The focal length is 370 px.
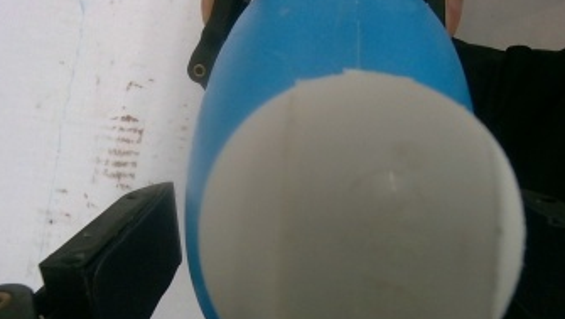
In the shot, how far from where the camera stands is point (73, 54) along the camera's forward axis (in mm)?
370

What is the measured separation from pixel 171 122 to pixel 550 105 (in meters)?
0.41

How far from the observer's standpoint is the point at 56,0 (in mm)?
373

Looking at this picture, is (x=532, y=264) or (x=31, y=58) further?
(x=31, y=58)

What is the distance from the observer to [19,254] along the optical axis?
36.0cm

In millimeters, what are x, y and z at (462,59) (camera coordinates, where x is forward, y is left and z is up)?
(446, -222, 122)

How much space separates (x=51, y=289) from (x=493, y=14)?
1302 millimetres

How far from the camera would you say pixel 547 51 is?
17.45 inches

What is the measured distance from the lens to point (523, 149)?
1.304 feet

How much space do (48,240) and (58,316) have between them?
0.34 meters

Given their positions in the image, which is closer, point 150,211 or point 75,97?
point 150,211

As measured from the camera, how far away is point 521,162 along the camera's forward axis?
395 mm

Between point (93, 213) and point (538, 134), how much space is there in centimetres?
47.5

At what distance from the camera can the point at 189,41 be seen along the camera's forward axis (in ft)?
1.22

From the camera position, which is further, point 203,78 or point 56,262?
point 203,78

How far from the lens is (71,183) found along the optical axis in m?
0.36

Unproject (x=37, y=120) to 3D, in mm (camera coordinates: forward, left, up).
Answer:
(367, 239, 38)

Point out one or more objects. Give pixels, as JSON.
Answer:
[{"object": "white cap", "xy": [360, 233]}]
